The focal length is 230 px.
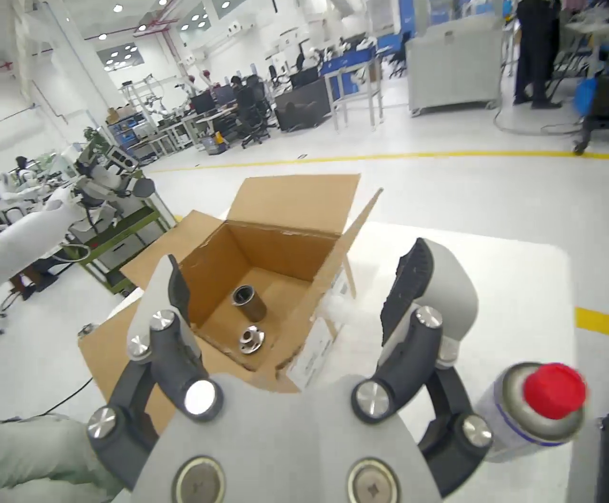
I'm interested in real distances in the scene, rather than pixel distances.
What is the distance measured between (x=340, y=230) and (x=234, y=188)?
104.70 inches

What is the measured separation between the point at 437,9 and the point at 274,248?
498.1 centimetres

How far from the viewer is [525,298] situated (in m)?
0.348

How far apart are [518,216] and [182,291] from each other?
1.783 meters

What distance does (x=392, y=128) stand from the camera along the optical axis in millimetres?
2823

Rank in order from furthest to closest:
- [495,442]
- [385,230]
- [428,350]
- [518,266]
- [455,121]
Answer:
1. [455,121]
2. [385,230]
3. [518,266]
4. [495,442]
5. [428,350]

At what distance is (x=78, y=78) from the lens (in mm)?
4212

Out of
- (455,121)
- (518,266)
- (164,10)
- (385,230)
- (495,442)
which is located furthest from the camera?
(164,10)

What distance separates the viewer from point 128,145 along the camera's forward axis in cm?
480.2

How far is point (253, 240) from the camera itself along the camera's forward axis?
1.724 ft

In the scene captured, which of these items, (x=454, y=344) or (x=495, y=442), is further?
(x=495, y=442)

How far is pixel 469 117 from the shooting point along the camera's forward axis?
8.118 feet

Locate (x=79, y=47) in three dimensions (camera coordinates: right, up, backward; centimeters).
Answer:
(-435.2, 390.4, -406.4)

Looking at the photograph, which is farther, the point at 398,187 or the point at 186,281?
the point at 398,187

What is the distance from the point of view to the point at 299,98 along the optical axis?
3669 mm

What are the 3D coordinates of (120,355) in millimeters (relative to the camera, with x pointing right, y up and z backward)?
(-245, -160, -305)

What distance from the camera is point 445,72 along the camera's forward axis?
2.418 m

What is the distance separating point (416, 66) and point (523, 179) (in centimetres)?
196.0

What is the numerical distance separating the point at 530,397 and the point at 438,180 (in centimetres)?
195.3

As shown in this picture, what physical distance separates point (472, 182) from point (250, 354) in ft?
6.339

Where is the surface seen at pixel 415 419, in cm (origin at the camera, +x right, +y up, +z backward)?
(16.3, -24.3, -29.0)

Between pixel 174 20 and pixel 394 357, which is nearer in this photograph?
pixel 394 357

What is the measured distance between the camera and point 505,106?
241.5 centimetres
